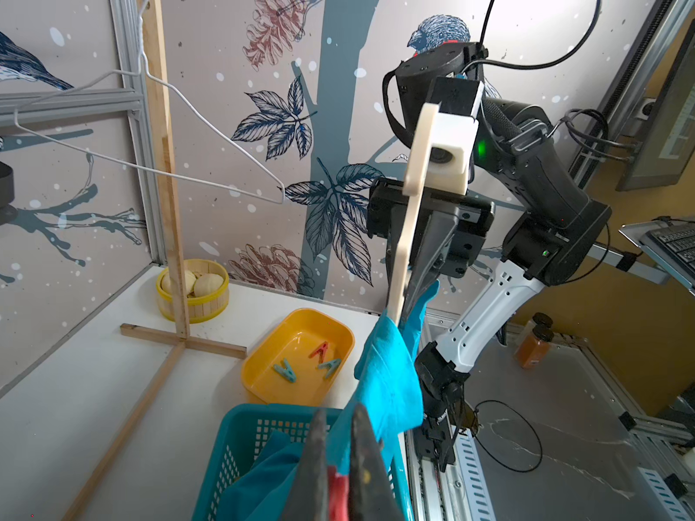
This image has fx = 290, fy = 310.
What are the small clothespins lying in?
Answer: The small clothespins are lying in a yellow plastic tray.
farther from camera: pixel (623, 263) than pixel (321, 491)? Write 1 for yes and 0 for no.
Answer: 1
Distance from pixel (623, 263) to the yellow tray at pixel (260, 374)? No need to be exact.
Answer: 83 cm
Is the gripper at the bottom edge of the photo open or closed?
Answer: Partly open, with something red between its fingers.
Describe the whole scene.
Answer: A robot arm stands over a white table and holds a pale, flat piece, with blue-green cloth hanging below it into a teal basket. A wooden stand with a white wire hanger, a yellow tray of clothespins and a round yellow container are also on the table. The wall behind has a pattern of birds, leaves and branches, and more equipment is on the right.
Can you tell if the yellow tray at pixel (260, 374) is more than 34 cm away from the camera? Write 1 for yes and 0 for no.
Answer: 1
